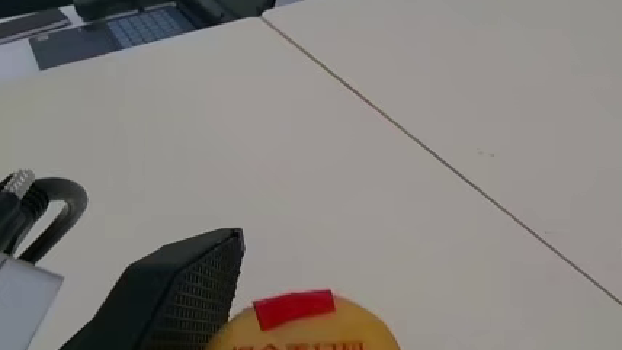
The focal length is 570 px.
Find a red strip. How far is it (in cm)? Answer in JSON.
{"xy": [278, 311], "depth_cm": 7.9}
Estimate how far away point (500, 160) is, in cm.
38.1
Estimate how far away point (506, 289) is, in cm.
29.5
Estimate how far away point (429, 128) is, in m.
0.41
